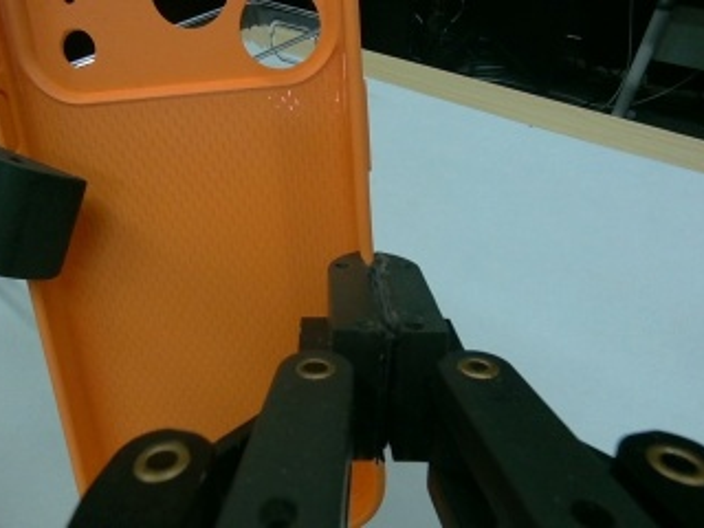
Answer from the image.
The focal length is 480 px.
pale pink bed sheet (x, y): not visible
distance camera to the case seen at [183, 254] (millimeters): 93
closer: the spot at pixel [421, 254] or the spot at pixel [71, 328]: spot at pixel [71, 328]
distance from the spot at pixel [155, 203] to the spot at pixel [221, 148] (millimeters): 17
